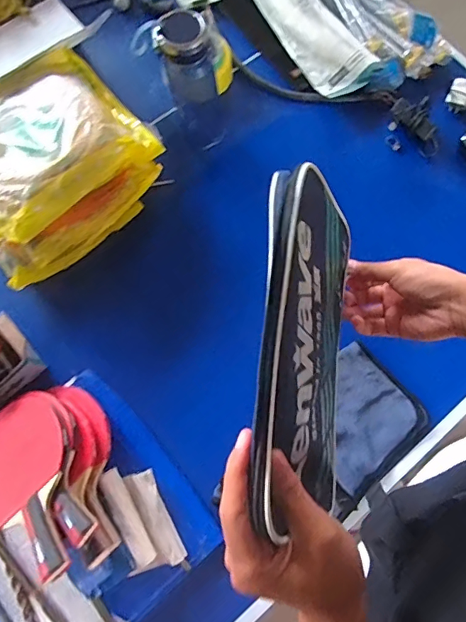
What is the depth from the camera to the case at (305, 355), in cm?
37.8
